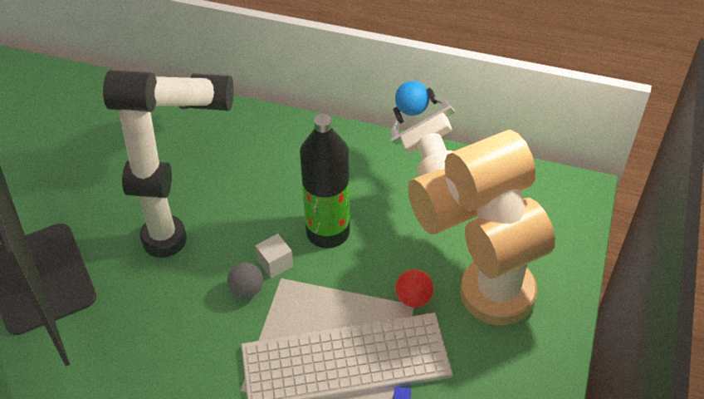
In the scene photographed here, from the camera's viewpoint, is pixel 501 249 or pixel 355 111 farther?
pixel 355 111

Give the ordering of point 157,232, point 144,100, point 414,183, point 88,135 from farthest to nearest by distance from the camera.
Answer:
1. point 88,135
2. point 157,232
3. point 414,183
4. point 144,100

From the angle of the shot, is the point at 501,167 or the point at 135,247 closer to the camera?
the point at 501,167

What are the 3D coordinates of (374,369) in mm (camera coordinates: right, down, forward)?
(38, 297, 1533)

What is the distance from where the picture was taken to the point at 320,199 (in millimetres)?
1612

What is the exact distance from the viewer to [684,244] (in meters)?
1.258

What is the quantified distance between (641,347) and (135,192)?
2.979 feet

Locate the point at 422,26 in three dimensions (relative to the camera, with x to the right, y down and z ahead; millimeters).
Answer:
(267, -652, 3301)

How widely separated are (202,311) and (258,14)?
2.117 ft

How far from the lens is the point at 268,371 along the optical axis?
1.532 meters

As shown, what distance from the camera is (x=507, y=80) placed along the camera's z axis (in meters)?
1.776

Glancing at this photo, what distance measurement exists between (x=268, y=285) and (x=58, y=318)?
0.391m

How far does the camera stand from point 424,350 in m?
1.556

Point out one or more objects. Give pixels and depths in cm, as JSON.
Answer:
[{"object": "ball", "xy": [245, 280], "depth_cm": 160.4}]

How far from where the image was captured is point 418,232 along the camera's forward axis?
5.737 ft

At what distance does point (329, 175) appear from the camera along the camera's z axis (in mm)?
1562

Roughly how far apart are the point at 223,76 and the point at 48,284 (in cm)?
51.7

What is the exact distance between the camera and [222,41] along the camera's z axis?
193.8 cm
